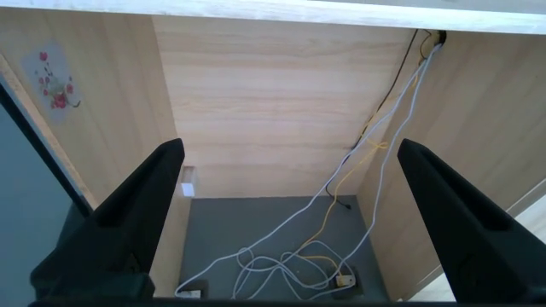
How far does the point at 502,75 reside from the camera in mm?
612

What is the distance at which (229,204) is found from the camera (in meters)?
1.227

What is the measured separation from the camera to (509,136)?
1.964 ft

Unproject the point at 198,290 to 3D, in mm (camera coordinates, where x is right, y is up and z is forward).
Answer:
(-263, -452, 1018)

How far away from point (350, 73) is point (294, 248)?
0.672 metres

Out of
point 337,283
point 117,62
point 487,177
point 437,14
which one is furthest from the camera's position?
point 337,283

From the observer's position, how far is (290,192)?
1.264 meters

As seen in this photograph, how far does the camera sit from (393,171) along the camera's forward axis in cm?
100.8

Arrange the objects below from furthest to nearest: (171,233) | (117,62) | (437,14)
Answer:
(171,233) → (117,62) → (437,14)

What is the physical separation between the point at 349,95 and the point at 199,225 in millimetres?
748

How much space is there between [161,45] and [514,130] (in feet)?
2.714

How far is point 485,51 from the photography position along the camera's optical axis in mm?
653

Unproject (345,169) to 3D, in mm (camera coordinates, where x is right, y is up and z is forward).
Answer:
(294, -34, 1183)

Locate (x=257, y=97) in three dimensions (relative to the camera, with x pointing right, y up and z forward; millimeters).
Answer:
(-51, 196, 899)

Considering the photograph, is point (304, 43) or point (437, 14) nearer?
point (437, 14)

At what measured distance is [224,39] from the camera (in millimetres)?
759

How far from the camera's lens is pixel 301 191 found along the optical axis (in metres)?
1.267

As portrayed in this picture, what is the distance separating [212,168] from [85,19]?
734mm

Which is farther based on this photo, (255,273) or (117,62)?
(255,273)

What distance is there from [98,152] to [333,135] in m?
0.767

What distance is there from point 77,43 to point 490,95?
78.0 centimetres

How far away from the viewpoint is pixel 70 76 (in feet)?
1.232

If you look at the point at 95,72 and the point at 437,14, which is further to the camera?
the point at 95,72
